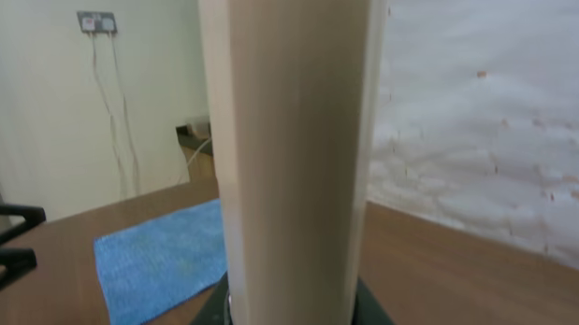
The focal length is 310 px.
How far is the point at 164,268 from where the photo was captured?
48.1 cm

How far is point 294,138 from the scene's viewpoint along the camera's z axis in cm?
4.6

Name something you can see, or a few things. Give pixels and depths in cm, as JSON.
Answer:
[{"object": "cloth", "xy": [164, 258], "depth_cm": 50.8}]

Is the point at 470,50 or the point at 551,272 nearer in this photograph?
the point at 551,272

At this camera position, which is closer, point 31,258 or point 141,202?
point 31,258

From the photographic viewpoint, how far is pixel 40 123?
121.5cm

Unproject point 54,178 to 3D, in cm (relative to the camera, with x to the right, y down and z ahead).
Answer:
(-98.6, 6.9, 127.1)

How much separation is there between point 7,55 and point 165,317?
130.6 centimetres

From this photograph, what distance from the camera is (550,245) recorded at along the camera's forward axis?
40.9 cm

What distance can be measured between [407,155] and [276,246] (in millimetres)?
548

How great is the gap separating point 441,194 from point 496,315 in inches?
8.59

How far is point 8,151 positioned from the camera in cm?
116.2

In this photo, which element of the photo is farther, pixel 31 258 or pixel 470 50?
pixel 470 50

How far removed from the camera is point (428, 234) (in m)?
0.50

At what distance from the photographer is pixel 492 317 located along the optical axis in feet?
1.09

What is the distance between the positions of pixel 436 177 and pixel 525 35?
0.23 meters

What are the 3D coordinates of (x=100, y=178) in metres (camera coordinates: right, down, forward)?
(-0.865, 0.075, 1.389)

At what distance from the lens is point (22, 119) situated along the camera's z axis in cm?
117.8
